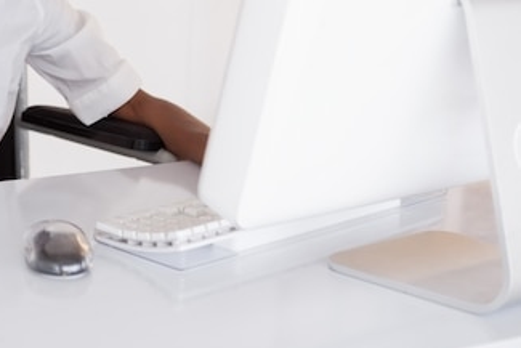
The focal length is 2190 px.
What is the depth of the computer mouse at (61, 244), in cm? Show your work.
Edges: (24, 248), (90, 248)
True size ≈ 6.7 cm
Size in pixels = 90 − 24 = 66 px
Depth = focal length × true size / size in pixels = 2190 × 6.7 / 66 = 222.3 cm
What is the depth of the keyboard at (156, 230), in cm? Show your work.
Edges: (105, 245), (230, 221)
True size ≈ 13.1 cm
Size in pixels = √((230 − 105)² + (245 − 221)²) = 127 px
Depth = focal length × true size / size in pixels = 2190 × 13.1 / 127 = 225.9 cm
